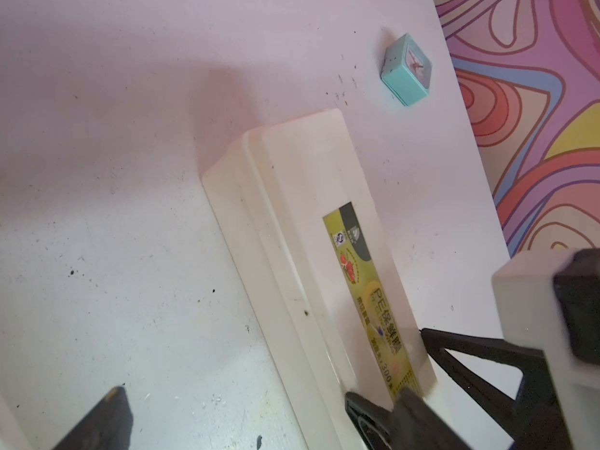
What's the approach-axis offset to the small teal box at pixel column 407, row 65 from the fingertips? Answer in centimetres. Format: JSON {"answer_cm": 37.2}
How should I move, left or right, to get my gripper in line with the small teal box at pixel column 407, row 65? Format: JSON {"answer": "right"}
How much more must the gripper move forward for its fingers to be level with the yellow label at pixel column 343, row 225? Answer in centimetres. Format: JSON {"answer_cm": 12.9}
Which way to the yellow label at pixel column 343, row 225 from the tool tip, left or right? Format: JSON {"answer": "right"}
